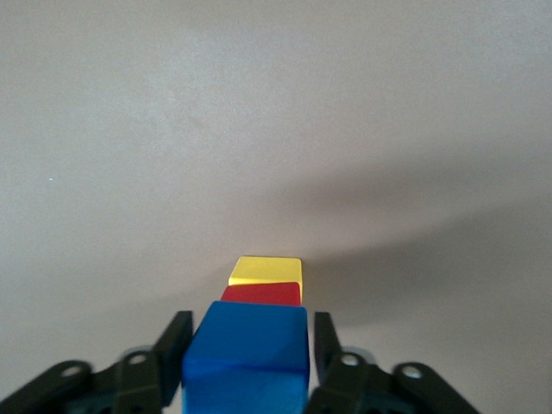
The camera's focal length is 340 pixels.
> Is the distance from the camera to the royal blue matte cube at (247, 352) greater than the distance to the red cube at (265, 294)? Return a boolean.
False
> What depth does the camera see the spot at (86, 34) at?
Somewhere near 0.25 metres.
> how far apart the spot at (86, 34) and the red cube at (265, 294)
Around 0.23 metres, point to point.
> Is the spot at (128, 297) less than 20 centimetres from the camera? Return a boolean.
False
